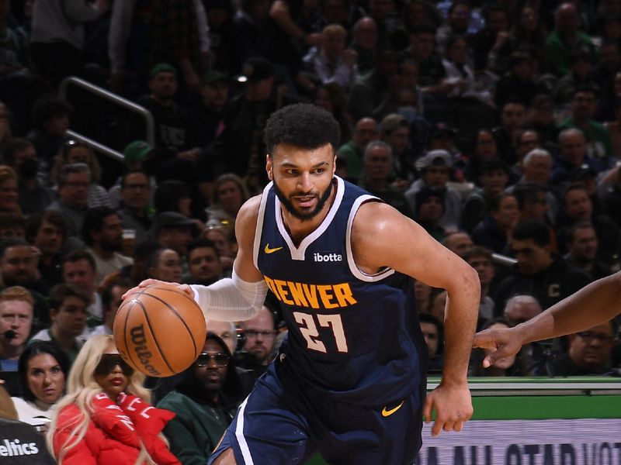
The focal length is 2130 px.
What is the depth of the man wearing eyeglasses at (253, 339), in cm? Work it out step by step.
Edges: (262, 308), (255, 380)
True size ≈ 40.2 cm
Apparent size = √((262 - 255)² + (380 - 308)²) = 72 px
Depth = focal length · true size / apparent size = 2130 · 40.2 / 72 = 1189.2 cm
